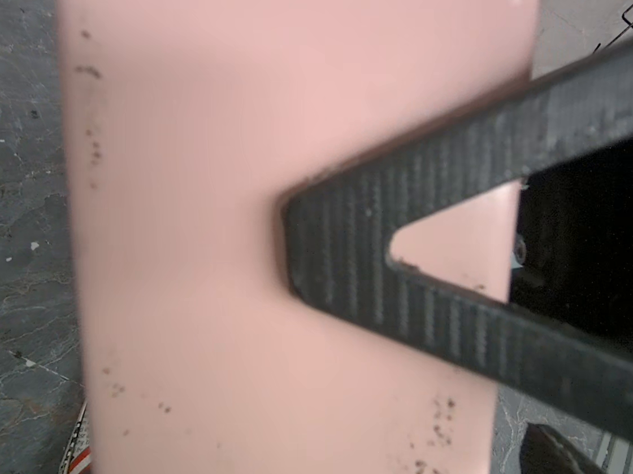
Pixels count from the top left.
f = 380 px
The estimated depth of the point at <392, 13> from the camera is 50 mm.
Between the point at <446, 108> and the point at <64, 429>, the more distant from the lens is the point at <64, 429>.
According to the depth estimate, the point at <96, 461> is 60 mm from the camera.
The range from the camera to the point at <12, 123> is 319 mm.
